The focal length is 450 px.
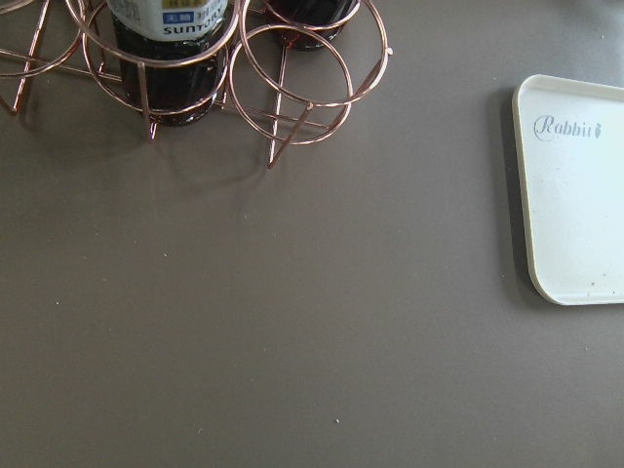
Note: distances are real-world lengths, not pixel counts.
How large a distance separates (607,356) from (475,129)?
0.248 meters

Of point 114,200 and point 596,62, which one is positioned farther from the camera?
point 596,62

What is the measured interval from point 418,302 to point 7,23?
0.369 meters

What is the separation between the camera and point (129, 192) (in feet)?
1.056

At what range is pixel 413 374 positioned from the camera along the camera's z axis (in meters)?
0.365

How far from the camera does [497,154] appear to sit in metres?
0.424

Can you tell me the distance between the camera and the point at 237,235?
340 mm

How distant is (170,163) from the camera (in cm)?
33.3

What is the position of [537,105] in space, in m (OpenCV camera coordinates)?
(0.221, -0.129, 0.445)

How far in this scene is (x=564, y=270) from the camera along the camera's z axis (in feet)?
1.389

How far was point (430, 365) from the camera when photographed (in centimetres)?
37.1

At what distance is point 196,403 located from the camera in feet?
1.030

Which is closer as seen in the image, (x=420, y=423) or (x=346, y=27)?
(x=420, y=423)

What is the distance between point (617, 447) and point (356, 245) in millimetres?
312

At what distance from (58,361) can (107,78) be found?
0.650 feet

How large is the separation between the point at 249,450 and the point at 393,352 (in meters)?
0.131

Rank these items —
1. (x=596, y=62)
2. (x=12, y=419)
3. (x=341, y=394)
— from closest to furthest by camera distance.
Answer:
(x=12, y=419) < (x=341, y=394) < (x=596, y=62)

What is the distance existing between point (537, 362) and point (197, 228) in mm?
315

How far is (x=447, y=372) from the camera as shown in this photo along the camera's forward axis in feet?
1.229

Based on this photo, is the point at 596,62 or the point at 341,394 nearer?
the point at 341,394

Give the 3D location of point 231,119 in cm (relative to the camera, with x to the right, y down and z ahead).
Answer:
(-6.3, -9.1, 35.3)

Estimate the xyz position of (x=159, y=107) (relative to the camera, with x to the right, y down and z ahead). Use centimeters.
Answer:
(-9.8, -8.2, 29.0)

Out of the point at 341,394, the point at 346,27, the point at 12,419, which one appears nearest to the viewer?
the point at 12,419
